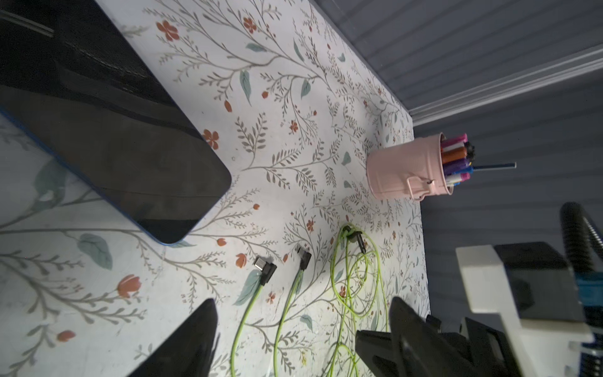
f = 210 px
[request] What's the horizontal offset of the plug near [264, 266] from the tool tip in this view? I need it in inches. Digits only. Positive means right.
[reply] -1.3
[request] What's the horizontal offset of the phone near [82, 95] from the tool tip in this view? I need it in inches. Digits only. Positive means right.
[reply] -4.9
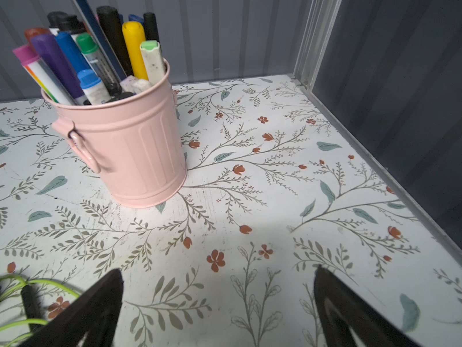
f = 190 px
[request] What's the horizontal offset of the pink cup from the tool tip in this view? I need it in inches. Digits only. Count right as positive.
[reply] -2.7
